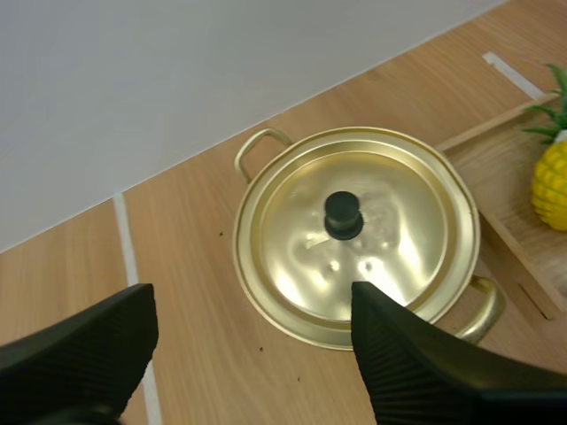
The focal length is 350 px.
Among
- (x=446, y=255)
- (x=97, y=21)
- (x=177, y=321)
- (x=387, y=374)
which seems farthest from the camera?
(x=177, y=321)

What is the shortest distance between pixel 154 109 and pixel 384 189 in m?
0.24

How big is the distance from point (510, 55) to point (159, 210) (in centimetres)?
42.3

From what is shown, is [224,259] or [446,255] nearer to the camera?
[446,255]

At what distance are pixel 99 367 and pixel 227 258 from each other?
0.26 meters

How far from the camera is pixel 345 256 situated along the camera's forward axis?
23.3 cm

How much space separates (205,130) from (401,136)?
0.743 feet

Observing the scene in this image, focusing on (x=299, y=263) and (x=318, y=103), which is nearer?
(x=299, y=263)

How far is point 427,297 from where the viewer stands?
8.31 inches

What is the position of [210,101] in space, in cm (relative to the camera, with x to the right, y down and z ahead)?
(-8.4, -11.7, 36.4)

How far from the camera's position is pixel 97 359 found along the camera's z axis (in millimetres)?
84

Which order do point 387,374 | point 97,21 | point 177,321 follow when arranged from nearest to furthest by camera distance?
point 387,374, point 97,21, point 177,321

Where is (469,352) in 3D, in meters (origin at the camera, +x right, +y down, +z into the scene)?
(0.036, 0.028, 0.068)

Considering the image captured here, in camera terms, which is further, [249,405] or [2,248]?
[2,248]

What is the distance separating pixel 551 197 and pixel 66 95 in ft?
1.30

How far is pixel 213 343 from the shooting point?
30.5cm

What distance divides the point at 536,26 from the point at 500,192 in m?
0.23

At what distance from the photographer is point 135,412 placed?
29.4 centimetres

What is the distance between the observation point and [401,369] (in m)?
0.08

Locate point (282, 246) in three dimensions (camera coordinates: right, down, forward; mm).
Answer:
(-6, 26, 254)

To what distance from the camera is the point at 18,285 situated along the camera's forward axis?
392mm

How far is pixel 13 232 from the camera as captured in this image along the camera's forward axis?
40.5cm

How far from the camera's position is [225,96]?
366mm
